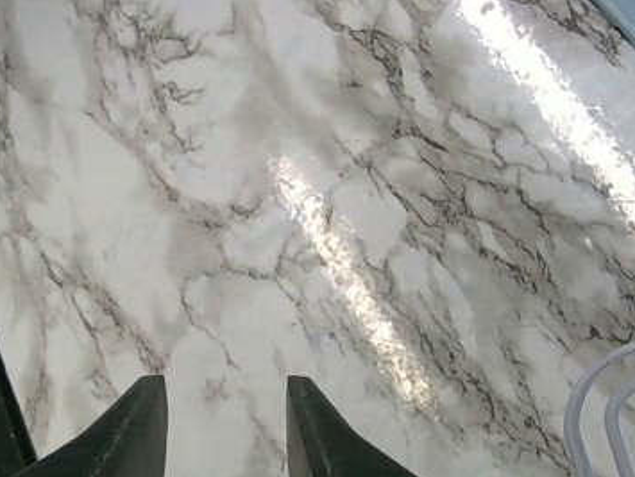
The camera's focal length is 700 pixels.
- the surface at (258,75) camera distance: 37.5 cm
- 3D dist the surface at (414,245) to the surface at (84,149): 22.4 cm
- camera distance the surface at (38,415) minus the surface at (512,458): 13.2 cm
- camera depth of the surface at (84,149): 43.0 cm
- lens-to-surface at (294,368) distance: 34.0 cm
